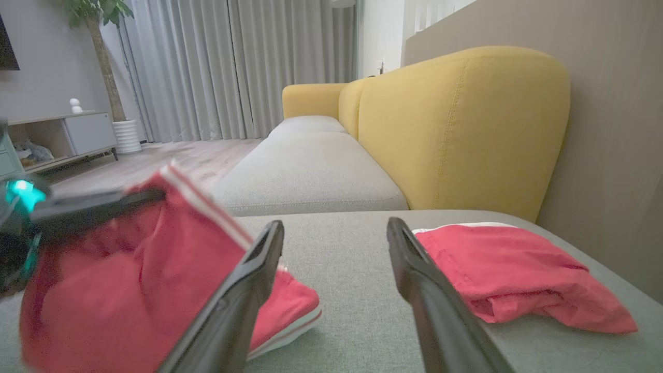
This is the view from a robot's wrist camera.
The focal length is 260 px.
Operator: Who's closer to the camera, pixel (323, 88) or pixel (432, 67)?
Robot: Pixel (432, 67).
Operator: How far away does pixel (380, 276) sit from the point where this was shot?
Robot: 305 mm.
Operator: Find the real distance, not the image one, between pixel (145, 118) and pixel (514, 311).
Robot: 4432 mm.
